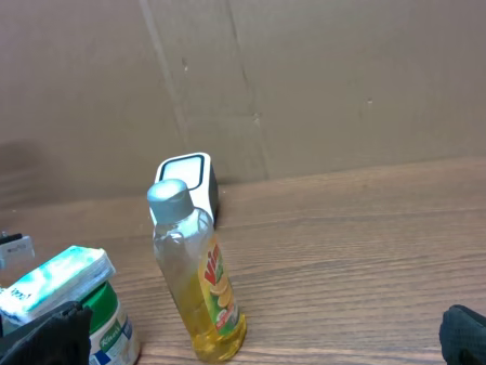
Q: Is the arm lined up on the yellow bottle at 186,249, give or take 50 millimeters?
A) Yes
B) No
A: B
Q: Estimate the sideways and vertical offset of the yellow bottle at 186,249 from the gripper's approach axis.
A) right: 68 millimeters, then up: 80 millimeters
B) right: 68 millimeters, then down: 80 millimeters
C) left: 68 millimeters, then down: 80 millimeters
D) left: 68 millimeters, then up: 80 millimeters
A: C
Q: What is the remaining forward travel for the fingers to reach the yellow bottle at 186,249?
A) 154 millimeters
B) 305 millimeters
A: A
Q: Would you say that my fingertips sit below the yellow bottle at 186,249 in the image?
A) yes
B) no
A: A
